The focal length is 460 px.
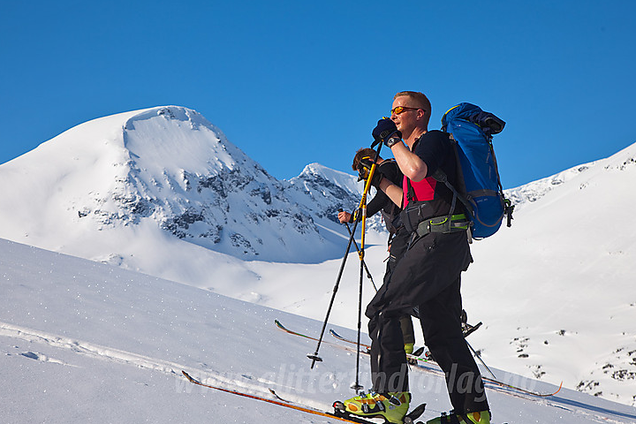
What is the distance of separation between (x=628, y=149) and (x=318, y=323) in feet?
196

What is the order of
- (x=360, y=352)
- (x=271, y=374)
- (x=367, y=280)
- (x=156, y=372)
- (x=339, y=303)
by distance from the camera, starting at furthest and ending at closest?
(x=367, y=280)
(x=339, y=303)
(x=360, y=352)
(x=271, y=374)
(x=156, y=372)

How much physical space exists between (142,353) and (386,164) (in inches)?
92.7

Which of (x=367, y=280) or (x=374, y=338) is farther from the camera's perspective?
(x=367, y=280)

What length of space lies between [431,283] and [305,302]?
42753 mm

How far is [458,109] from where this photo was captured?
3.23 metres

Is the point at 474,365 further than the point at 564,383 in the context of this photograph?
No

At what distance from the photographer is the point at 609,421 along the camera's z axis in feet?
17.8

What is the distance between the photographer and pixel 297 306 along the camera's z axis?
44.2m

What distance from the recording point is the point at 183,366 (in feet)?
11.0

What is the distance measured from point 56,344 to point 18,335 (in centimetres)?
27

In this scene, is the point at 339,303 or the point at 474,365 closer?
the point at 474,365

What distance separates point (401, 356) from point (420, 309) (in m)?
0.39

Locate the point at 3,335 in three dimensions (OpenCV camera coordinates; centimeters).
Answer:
(-206, 81, 293)

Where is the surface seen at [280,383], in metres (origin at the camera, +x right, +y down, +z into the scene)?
(-0.30, 1.38, 3.63)

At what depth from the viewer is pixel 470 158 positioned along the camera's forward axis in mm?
2997

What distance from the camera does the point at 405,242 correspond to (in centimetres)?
516

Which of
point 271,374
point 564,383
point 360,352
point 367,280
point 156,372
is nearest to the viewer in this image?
point 156,372

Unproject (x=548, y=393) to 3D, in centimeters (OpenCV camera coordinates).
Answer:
(367, 290, 732)

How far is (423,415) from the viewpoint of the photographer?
3.71 metres

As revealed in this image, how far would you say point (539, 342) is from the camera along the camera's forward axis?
20.7 meters

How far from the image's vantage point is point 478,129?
121 inches

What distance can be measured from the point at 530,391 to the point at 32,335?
6763mm
